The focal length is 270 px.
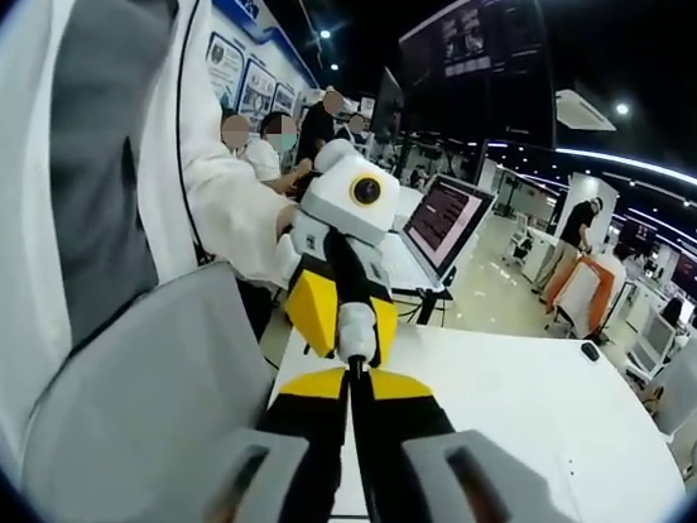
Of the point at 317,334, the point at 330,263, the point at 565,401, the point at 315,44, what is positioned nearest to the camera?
the point at 317,334

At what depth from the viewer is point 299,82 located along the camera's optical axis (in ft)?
11.595

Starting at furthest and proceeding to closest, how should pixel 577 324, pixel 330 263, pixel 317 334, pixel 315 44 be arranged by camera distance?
pixel 315 44 → pixel 577 324 → pixel 330 263 → pixel 317 334

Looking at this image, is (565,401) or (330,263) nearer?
(330,263)

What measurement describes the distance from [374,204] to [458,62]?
0.546m

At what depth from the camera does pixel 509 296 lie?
2876mm

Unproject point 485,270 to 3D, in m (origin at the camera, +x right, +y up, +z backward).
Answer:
(1.985, -0.152, -3.506)

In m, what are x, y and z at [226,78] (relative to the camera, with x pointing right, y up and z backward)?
(-1.121, 1.620, -1.792)

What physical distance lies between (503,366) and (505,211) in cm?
521.2

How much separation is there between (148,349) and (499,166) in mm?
5845

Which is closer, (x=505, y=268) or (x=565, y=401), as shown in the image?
(x=565, y=401)

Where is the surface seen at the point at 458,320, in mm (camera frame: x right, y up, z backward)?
(1002, -544, -2242)

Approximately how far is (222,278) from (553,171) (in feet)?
20.198

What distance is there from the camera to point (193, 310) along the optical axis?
284mm

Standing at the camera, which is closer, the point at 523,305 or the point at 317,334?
the point at 317,334

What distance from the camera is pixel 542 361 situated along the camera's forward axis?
1.975ft

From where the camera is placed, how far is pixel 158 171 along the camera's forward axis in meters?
0.223

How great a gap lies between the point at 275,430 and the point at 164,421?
0.267 meters

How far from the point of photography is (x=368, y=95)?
4096mm

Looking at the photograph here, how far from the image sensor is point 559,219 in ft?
13.721

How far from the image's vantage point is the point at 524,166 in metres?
4.337

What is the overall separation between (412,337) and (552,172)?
18.958ft

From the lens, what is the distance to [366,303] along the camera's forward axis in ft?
0.510
